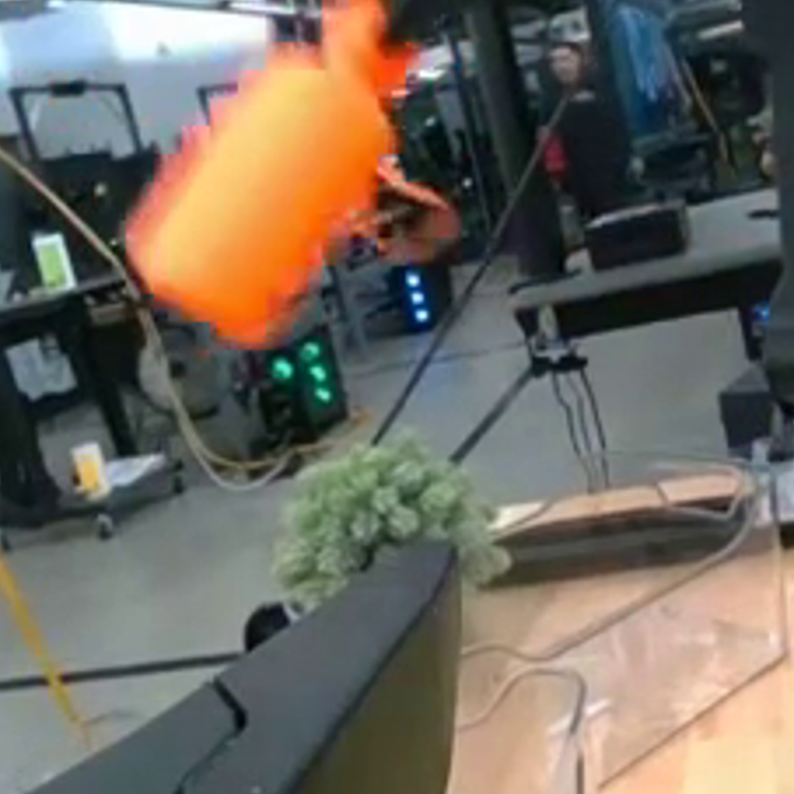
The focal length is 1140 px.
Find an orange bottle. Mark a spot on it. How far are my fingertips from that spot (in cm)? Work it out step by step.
Where the fingertips would meet: at (660, 574), depth: about 11.0 cm
Orange bottle: at (246, 208), depth: about 53.1 cm
Ahead = object depth - fingertip depth = 53.1 - 11.0 = 42.1 cm
Right of the fingertips: about -15.5 cm
Down from the fingertips: about -9.8 cm
Total distance = sqrt(ahead^2 + right^2 + down^2) = sqrt(42.1^2 + (-15.5)^2 + (-9.8)^2) = 45.9 cm
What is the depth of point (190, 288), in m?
0.531
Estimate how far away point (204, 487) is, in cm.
470.5
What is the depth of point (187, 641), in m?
3.124
